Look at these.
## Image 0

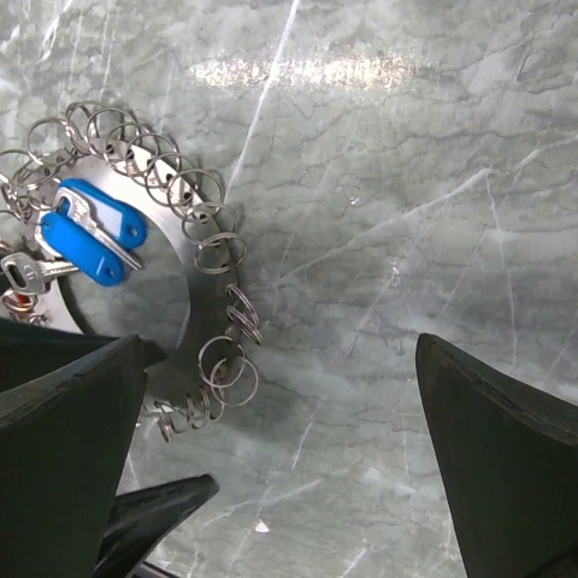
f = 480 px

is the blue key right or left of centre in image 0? left
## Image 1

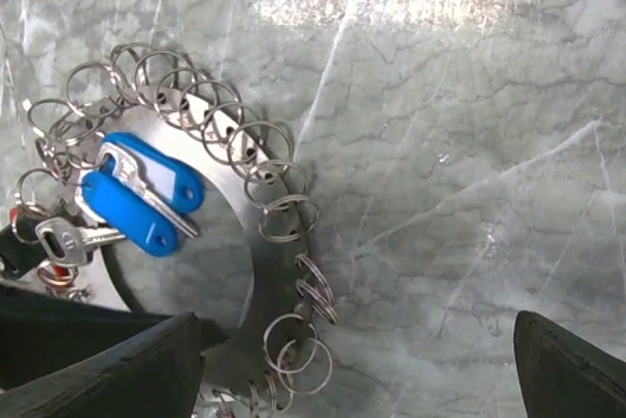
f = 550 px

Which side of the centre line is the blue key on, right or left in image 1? left
